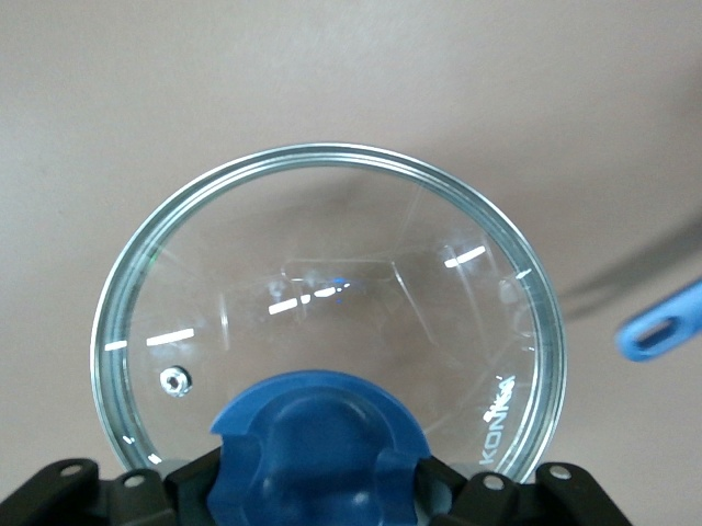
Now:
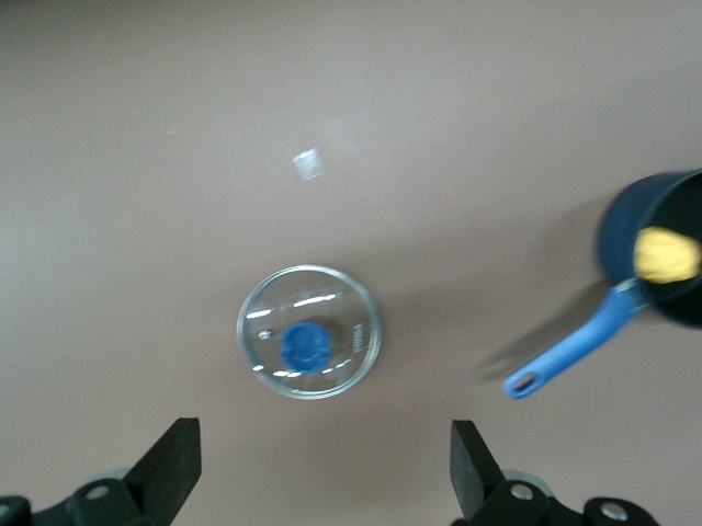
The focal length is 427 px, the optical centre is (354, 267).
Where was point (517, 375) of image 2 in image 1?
[644, 321]
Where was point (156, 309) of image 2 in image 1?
[59, 220]
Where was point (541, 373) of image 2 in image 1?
[689, 319]
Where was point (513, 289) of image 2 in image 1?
[623, 180]
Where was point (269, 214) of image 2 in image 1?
[213, 54]
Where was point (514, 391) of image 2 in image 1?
[636, 347]
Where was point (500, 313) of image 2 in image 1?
[596, 220]
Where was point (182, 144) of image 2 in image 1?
out of view
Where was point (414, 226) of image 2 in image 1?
[460, 69]
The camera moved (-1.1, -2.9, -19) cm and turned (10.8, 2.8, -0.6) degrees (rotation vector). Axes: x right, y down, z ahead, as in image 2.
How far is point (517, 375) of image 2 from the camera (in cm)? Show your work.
In image 1: (644, 321)
Lens distortion: small
Without the rotation = (644, 321) rotated by (-10.8, -2.8, 0.6) degrees = (625, 406)
Shift in x = 625 - 517 = 108 px
Pixels from centre = 625 - 354 = 271 px
Depth = (focal length · move right - pixels from centre · move ahead) / shift = (427 · (-1.1) - 271 · (-19)) / 108 = (-469.7 - (-5149)) / 108 = 4679.3 / 108 = 43.3 cm
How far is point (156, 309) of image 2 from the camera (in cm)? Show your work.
In image 1: (59, 220)
Lens distortion: small
Without the rotation = (59, 220) rotated by (-10.8, -2.8, 0.6) degrees = (28, 297)
Shift in x = 28 - 156 = -128 px
Pixels from centre = 28 - 354 = -326 px
Depth = (focal length · move right - pixels from centre · move ahead) / shift = (427 · (-1.1) - (-326) · (-19)) / (-128) = (-469.7 - 6194) / (-128) = -6663.7 / (-128) = 52.1 cm
